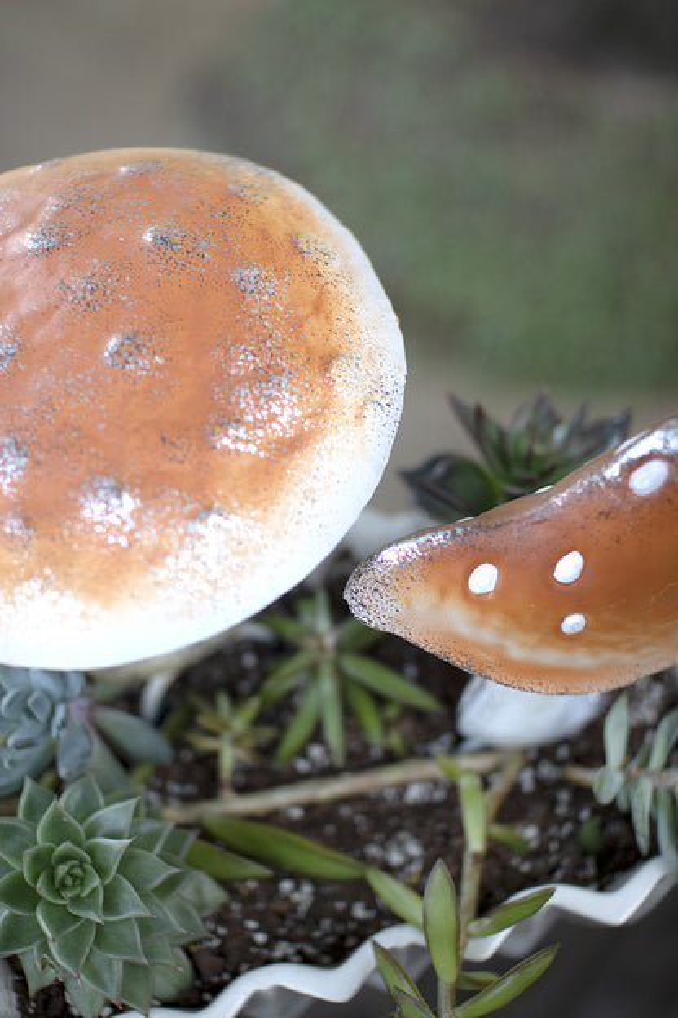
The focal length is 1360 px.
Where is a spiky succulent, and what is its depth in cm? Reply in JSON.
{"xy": [510, 457], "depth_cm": 54.4}
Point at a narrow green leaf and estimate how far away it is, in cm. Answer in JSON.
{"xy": [284, 849], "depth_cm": 52.1}
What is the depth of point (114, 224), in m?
0.443
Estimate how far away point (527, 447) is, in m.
0.547
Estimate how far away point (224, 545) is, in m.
0.412
